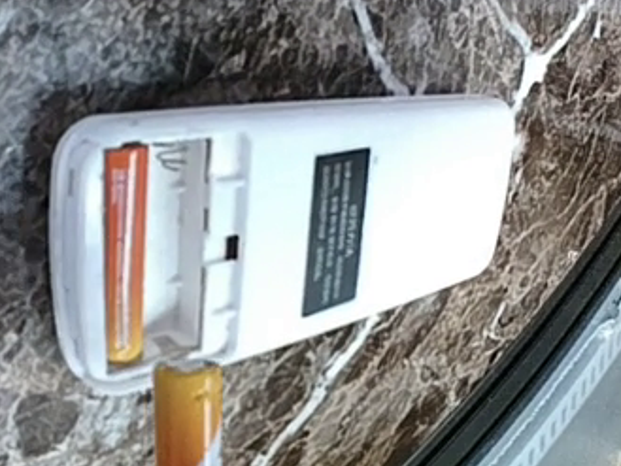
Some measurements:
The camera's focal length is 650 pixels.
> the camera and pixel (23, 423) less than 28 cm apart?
yes
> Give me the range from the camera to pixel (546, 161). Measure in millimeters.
Roughly 241 mm.
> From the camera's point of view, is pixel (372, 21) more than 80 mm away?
yes
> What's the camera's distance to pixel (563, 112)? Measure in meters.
Roughly 0.241 m.
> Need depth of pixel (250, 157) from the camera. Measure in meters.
Approximately 0.122 m.
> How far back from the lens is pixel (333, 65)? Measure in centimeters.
15.1 cm or so.
